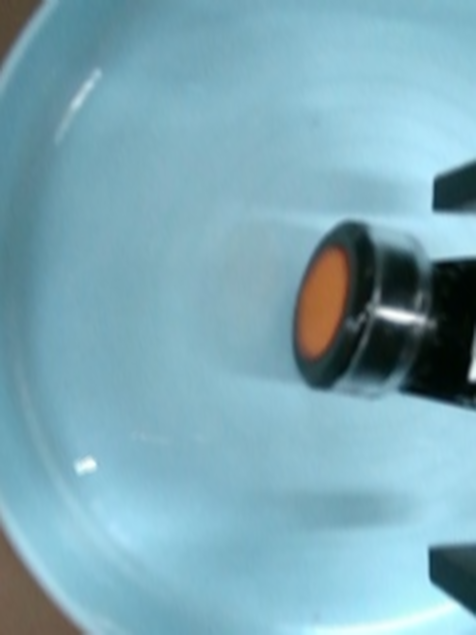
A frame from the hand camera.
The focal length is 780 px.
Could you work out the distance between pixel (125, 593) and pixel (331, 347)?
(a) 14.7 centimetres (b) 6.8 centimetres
b
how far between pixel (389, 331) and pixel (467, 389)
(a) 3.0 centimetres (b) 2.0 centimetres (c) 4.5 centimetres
b
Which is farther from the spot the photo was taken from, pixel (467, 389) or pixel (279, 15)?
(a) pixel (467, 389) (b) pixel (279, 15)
b
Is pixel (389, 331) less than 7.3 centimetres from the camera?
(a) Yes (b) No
b
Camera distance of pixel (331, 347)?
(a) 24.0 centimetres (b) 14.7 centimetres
b
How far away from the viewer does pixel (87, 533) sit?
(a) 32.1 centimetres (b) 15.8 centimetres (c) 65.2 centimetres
b
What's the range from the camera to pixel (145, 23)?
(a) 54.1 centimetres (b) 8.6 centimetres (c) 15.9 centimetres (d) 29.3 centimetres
c
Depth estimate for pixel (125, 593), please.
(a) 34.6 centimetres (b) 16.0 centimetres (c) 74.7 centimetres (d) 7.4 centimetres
b
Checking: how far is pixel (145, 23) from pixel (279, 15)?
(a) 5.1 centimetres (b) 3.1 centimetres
b
